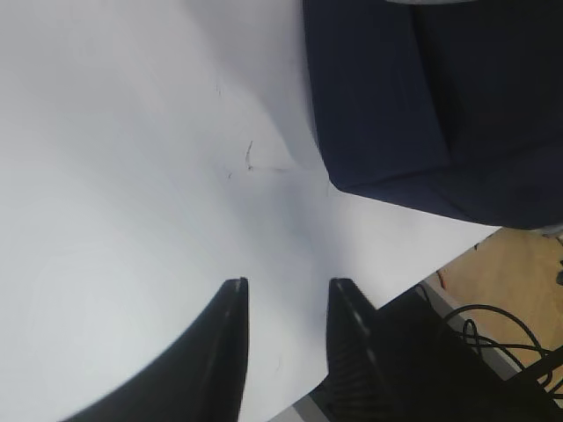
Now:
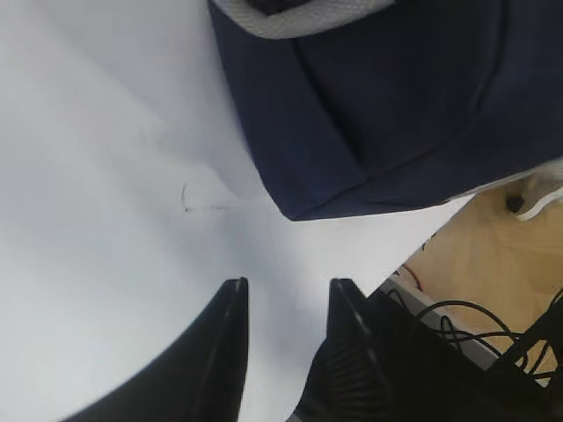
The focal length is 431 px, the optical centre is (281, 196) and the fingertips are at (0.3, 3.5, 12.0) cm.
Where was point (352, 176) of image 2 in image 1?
[434, 158]
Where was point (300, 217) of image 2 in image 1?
[349, 189]
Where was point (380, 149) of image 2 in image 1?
[474, 137]
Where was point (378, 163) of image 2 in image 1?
[469, 150]
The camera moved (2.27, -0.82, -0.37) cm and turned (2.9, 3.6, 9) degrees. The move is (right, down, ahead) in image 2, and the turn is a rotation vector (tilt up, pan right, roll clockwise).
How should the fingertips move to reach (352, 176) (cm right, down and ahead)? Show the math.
In image 1: (434, 158)
Lens distortion: small
Corrected for the turn = (434, 158) rotated by (-2.9, -3.6, -9) degrees = (398, 160)
Parallax in x = 398 - 352 = 46 px
Pixels from centre = 398 - 281 = 117 px
Depth = (focal length · move right - pixels from centre · move ahead) / parallax = (431 · 2.27 - 117 · (-0.37)) / 46 = (978.37 - (-43.29)) / 46 = 1021.66 / 46 = 22.2 cm
Right of the camera = (x - centre x) · depth / focal length = (352 - 281) · 22.2 / 431 = 3.7 cm
Down from the camera = (y - centre y) · depth / focal length = (176 - 196) · 22.2 / 431 = -1.0 cm
From the fingertips = (right, down, depth) - fingertips = (3.7, -1.0, 22.2) - (0.3, 3.5, 12.0) = (3.4, -4.5, 10.2) cm
Between the fingers? no
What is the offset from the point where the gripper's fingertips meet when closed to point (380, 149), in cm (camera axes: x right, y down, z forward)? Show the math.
In image 1: (474, 137)
Lens distortion: small
Corrected for the turn = (474, 137) rotated by (-2.9, -3.6, -9) degrees = (432, 134)
Parallax in x = 432 - 380 = 52 px
Pixels from centre = 432 - 281 = 151 px
Depth = (focal length · move right - pixels from centre · move ahead) / parallax = (431 · 2.27 - 151 · (-0.37)) / 52 = (978.37 - (-55.87)) / 52 = 1034.24 / 52 = 19.9 cm
Right of the camera = (x - centre x) · depth / focal length = (380 - 281) · 19.9 / 431 = 4.6 cm
Down from the camera = (y - centre y) · depth / focal length = (149 - 196) · 19.9 / 431 = -2.2 cm
From the fingertips = (right, down, depth) - fingertips = (4.6, -2.2, 19.9) - (0.3, 3.5, 12.0) = (4.3, -5.7, 7.9) cm
Between the fingers? no
